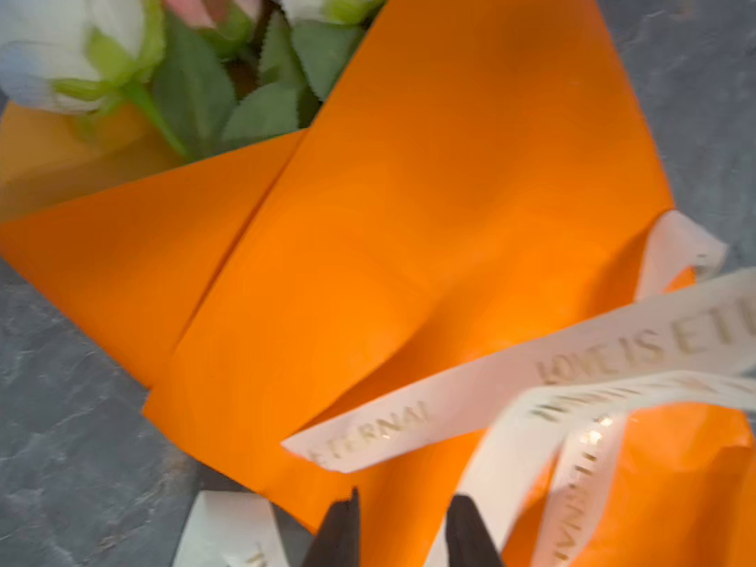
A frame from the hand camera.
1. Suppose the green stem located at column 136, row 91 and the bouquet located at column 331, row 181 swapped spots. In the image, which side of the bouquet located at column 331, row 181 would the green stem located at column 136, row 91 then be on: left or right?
right
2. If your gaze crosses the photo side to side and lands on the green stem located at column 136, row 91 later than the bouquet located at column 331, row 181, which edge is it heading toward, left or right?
left
